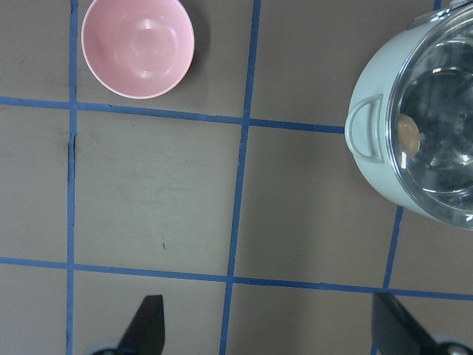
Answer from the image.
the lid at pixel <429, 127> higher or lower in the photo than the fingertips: higher
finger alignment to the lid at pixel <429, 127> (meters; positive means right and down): +0.24, -0.09
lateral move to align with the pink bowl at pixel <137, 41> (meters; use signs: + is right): -0.15
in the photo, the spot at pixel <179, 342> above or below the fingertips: below
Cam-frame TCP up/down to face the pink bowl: up
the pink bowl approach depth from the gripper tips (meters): 0.31
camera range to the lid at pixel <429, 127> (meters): 0.45
